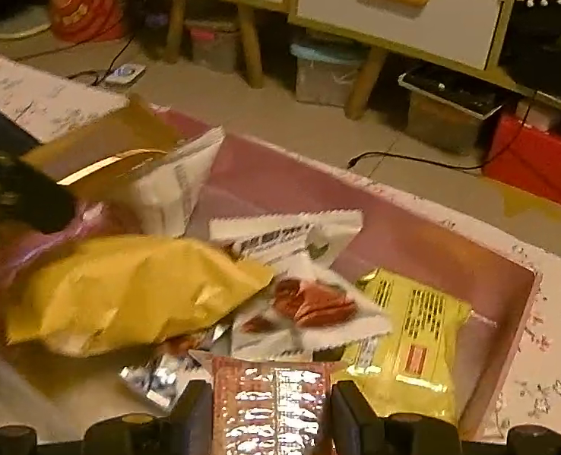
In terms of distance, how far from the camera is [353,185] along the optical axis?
1.015 feet

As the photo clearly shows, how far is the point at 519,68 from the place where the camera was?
87.7 cm

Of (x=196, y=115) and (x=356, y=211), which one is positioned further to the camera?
(x=196, y=115)

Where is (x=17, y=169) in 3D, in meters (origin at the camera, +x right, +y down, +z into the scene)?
(-0.083, -0.019, 0.166)

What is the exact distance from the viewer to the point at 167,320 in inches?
9.21

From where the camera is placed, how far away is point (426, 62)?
0.997m

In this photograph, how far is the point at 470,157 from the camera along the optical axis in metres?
1.057

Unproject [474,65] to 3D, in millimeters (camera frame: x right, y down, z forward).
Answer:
(336, -284, 917)

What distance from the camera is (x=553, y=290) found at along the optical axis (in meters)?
0.328

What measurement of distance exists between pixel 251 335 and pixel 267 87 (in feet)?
3.307

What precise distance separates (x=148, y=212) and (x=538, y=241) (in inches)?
30.70

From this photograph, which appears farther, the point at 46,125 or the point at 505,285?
the point at 46,125

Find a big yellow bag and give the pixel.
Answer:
(131, 292)

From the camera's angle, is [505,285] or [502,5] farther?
[502,5]

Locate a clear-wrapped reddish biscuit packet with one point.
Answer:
(271, 428)

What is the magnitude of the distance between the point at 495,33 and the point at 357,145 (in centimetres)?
33.4

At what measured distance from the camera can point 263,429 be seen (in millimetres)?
137

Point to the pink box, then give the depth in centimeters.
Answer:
(512,331), 24.7 centimeters

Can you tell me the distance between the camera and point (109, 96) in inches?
18.28

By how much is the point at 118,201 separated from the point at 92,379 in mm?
96
